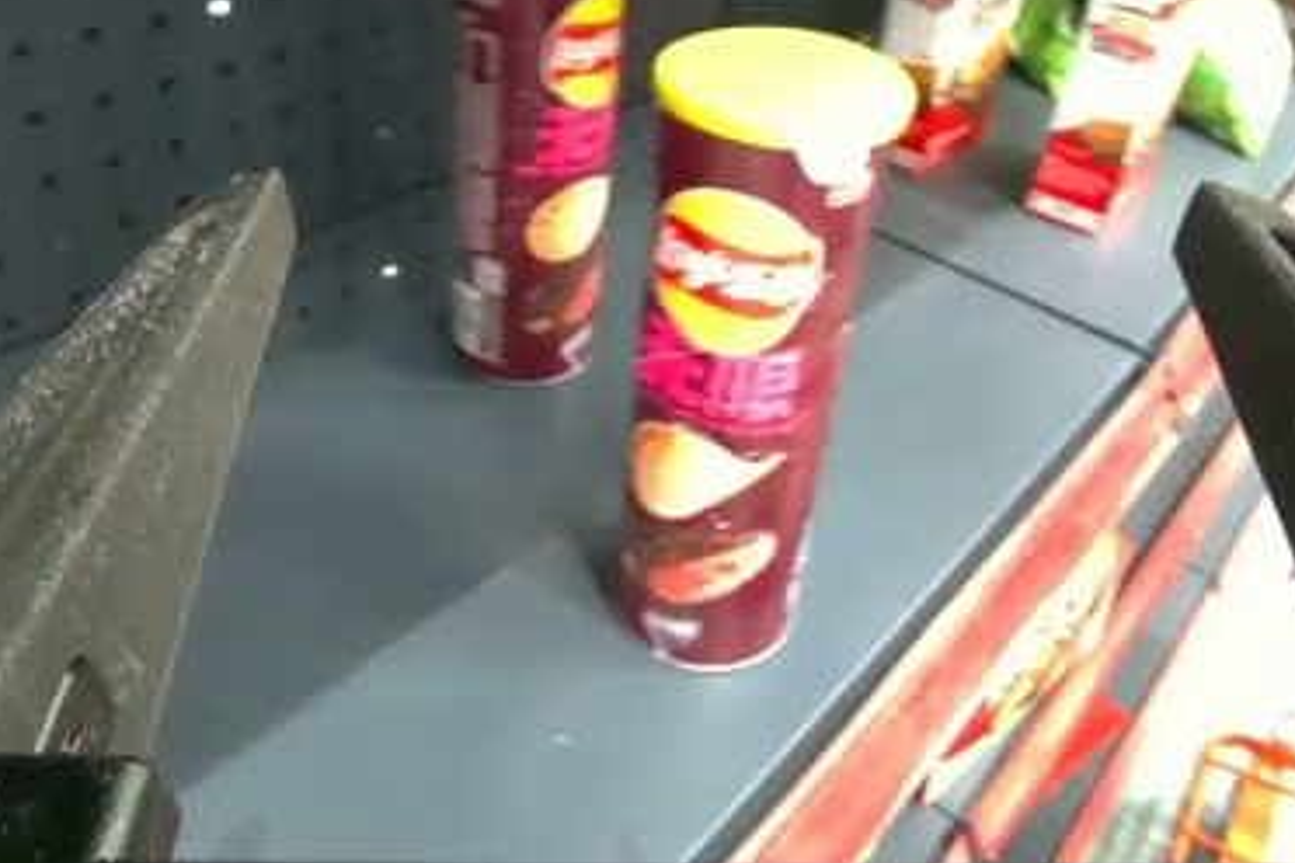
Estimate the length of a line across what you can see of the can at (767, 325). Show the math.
Actual size ≈ 21.7 cm
Endpoints: (744, 662), (788, 30)
Size in pixels = √((788 - 744)² + (662 - 30)²) = 634 px
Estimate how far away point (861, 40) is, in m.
0.89
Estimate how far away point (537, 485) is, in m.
0.47
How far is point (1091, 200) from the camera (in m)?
0.73
